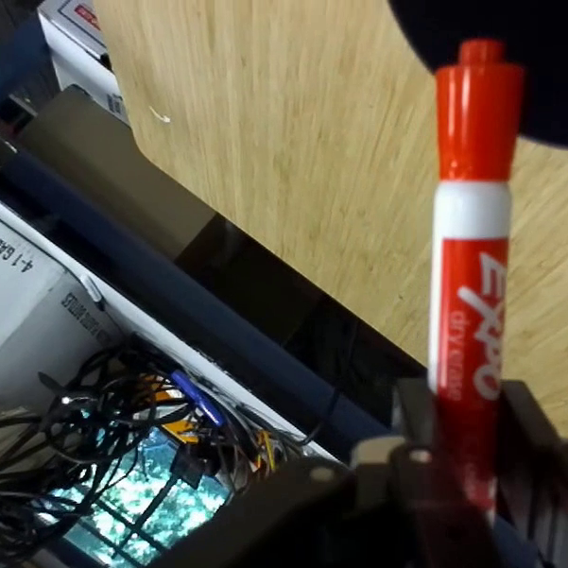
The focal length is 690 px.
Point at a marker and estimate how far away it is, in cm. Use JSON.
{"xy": [481, 81], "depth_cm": 13.3}
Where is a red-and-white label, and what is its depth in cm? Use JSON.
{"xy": [473, 256], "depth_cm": 14.4}
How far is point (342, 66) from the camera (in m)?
0.423
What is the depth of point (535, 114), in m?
0.194
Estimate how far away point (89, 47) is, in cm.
85.1
